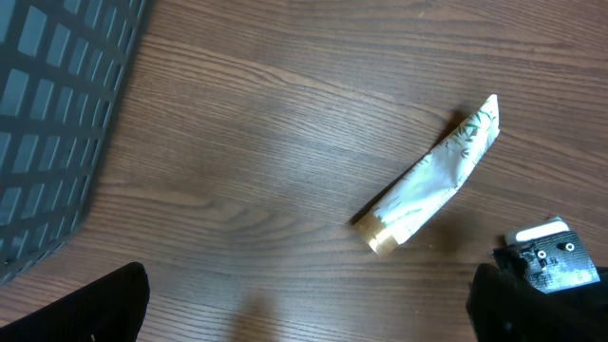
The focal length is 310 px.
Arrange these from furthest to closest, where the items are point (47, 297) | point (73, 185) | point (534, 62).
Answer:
point (534, 62), point (47, 297), point (73, 185)

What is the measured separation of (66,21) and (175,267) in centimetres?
25.3

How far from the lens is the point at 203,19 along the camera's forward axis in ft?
1.108

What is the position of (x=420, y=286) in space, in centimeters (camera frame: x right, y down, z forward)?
(14.0, 14.0, 37.5)

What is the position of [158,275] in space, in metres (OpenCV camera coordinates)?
(-0.166, 0.117, 0.345)

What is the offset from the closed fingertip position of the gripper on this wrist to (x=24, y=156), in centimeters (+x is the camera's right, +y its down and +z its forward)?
(-18.6, -4.4, 10.8)

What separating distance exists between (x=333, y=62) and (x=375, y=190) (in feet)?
0.513

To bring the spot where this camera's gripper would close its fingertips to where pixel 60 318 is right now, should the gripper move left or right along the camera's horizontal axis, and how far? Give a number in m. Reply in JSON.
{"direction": "left", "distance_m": 0.050}

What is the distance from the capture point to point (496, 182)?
0.379 m

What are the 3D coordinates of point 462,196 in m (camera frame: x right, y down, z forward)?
(0.191, 0.030, 0.375)

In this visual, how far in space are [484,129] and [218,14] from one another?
313 millimetres

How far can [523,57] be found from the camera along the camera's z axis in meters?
0.376

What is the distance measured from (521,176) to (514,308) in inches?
14.99

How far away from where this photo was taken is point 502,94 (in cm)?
37.5

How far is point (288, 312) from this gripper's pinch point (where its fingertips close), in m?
0.297

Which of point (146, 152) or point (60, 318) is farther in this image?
point (146, 152)

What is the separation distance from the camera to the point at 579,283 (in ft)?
0.793

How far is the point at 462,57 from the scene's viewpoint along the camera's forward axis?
0.368 m

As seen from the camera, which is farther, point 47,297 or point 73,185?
point 47,297

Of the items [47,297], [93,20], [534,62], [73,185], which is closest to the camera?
[93,20]

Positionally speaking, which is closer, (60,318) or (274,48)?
(60,318)

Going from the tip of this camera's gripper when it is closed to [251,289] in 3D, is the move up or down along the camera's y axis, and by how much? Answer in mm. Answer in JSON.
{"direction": "down", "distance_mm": 102}

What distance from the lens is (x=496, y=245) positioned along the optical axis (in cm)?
38.2

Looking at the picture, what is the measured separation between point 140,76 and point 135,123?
5.1 centimetres

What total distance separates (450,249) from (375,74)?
230mm

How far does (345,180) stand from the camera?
36.1 centimetres

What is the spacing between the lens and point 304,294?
1.187 feet
